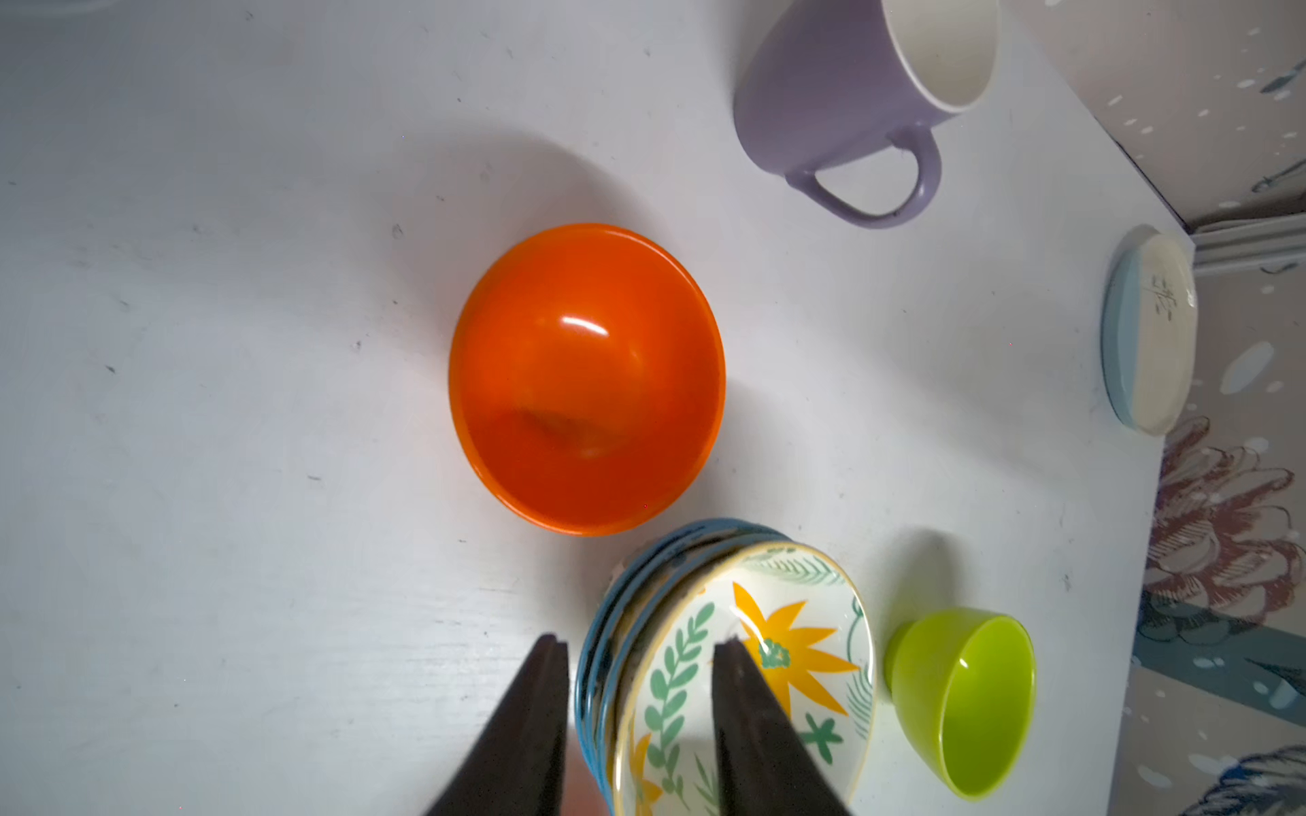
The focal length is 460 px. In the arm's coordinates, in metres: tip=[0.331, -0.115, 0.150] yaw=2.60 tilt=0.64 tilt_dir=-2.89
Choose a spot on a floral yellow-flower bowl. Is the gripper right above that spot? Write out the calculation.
Floral yellow-flower bowl: pixel (773, 596)
Where the gripper would land: (510, 506)
Error right in the image ≈ 0.106 m
Error up in the image ≈ -0.038 m
Image right, in the arm's axes = (cos(yaw), sin(yaw)) = (cos(2.60), sin(2.60)) = (-0.857, 0.516)
Image up, in the arm's axes = (-sin(yaw), cos(yaw)) = (-0.516, -0.857)
Move = error right × image right + error up × image up = 0.106 × (-0.857, 0.516) + (-0.038) × (-0.516, -0.857) = (-0.071, 0.087) m
Goal = tip + move = (0.331, -0.115) + (-0.071, 0.087) = (0.260, -0.028) m
Length of the move = √((-0.071)² + 0.087²) = 0.112 m
Lined up (within 0.02 m)? 0.112 ≥ 0.02, so no
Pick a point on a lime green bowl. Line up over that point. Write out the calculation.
Lime green bowl: pixel (941, 675)
Where the gripper would land: (510, 506)
Error right in the image ≈ 0.249 m
Error up in the image ≈ -0.116 m
Image right, in the arm's axes = (cos(yaw), sin(yaw)) = (cos(2.60), sin(2.60)) = (-0.857, 0.516)
Image up, in the arm's axes = (-sin(yaw), cos(yaw)) = (-0.516, -0.857)
Move = error right × image right + error up × image up = 0.249 × (-0.857, 0.516) + (-0.116) × (-0.516, -0.857) = (-0.154, 0.228) m
Goal = tip + move = (0.331, -0.115) + (-0.154, 0.228) = (0.177, 0.113) m
Length of the move = √((-0.154)² + 0.228²) = 0.275 m
Lined up to begin with (within 0.02 m)? 0.275 ≥ 0.02, so no
